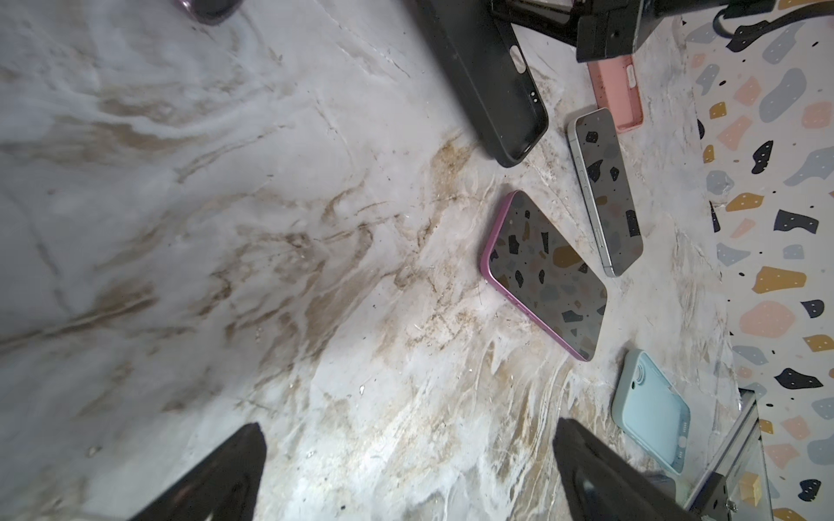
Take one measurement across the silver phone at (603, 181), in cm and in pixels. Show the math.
Actual span ≈ 14.4 cm
Edge pixels: (587, 114), (626, 269)
Apparent span = sqrt((626 - 587)^2 + (269 - 114)^2) = 160 px
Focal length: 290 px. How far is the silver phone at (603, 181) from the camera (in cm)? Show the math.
Distance = focal length * actual span / apparent span = 290 * 14.4 / 160 = 26.1 cm
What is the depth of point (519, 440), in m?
0.21
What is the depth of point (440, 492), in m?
0.18
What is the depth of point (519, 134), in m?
0.22
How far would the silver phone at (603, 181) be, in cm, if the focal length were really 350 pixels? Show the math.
Distance = focal length * actual span / apparent span = 350 * 14.4 / 160 = 31.5 cm
